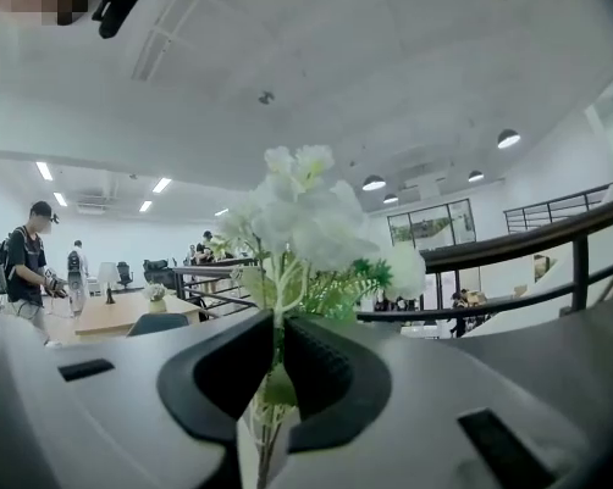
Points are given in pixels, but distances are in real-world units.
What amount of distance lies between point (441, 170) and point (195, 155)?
6902mm

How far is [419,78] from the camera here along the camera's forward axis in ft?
7.495

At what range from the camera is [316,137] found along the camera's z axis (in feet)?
12.406

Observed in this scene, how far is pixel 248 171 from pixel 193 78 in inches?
66.59

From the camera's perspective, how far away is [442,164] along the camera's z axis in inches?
201.21

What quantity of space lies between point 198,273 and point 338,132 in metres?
3.953

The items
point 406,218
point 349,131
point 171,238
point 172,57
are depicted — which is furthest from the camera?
point 406,218

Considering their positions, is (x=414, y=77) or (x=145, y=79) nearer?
(x=145, y=79)

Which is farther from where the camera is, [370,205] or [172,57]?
[370,205]

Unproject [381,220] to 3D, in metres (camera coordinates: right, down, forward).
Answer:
(3.089, -0.942, 7.394)

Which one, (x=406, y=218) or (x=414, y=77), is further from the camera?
(x=406, y=218)

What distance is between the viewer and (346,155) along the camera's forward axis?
182.42 inches

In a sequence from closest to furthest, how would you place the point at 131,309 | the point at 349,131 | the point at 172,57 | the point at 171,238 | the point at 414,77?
1. the point at 131,309
2. the point at 172,57
3. the point at 414,77
4. the point at 349,131
5. the point at 171,238

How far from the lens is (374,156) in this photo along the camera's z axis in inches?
186.89

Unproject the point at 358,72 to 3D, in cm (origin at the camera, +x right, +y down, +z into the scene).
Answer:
(93.7, -267.6, 218.4)

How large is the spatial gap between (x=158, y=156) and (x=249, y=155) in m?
1.535

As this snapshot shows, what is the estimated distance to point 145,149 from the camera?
1.488 metres

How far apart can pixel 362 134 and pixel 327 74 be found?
1.927 m

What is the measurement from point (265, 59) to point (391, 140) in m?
3.629

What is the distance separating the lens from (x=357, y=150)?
4435 mm

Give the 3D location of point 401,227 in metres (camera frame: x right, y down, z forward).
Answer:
(3.790, -0.604, 7.112)

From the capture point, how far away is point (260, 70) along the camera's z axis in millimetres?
1857

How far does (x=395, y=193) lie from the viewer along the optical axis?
610.9cm
